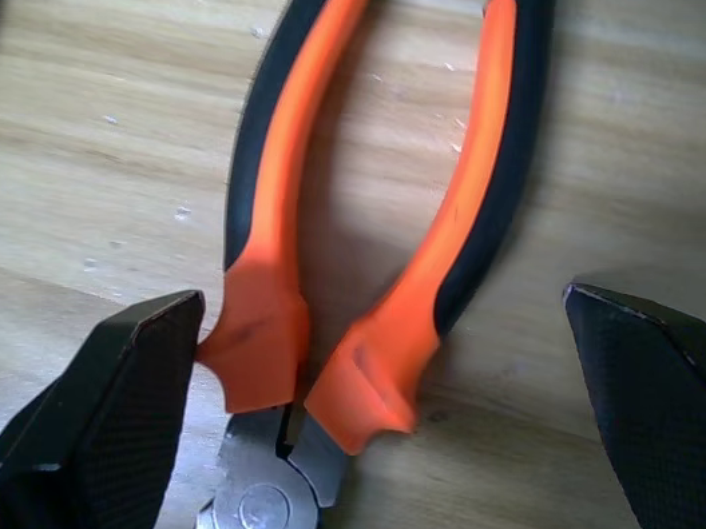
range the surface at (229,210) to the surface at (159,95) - 4.1cm.
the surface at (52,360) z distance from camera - 11.7cm.
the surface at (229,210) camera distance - 9.9cm.
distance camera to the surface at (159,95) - 11.9cm.
